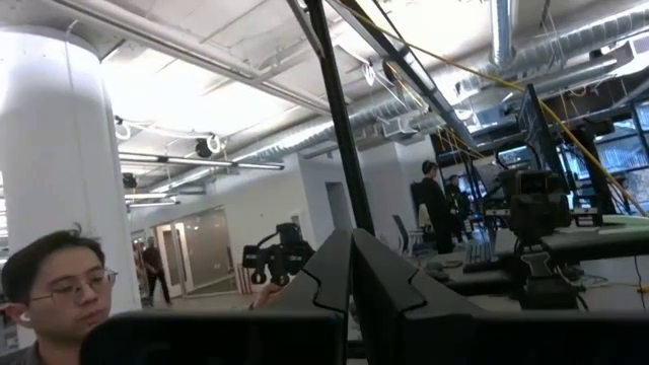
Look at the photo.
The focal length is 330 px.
**Question:** need distance the point at [599, 107] to the point at [377, 115]
Answer in feet. Answer in a sentence.
**Answer:** From the point at [599, 107] to the point at [377, 115] it is 10.7 ft.

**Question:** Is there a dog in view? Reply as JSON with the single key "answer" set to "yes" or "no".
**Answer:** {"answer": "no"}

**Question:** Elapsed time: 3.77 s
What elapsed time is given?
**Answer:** 3.77 s

**Question:** Say how far the person seen at [57, 294] is from the point at [625, 152]. Answer in feet. Answer in a sentence.
**Answer:** The real-world distance between the person seen at [57, 294] and the point at [625, 152] is approximately 20.8 ft.

**Question:** What's the range from the camera to the person seen at [57, 294], in feet? Answer in a sentence.
**Answer:** The distance between the lens and the person seen at [57, 294] is 1.8 ft.

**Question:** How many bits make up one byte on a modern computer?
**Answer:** A byte is made up of eight bits.

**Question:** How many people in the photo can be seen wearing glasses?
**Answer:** One person can be seen wearing glasses.

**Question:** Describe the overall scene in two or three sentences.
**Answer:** This is an indoor workspace with exposed ducts and pipes along a pale ceiling, seen past dark gripper jaws in the foreground. A man is at the lower left near a thick white column, and other people in dark clothes stand farther back. Desks and dark equipment fill the right side.

**Question:** What's the camera depth reading for the point at [625, 152], in feet? Answer in a sentence.
**Answer:** From the lens, the point at [625, 152] is about 15.3 ft away.

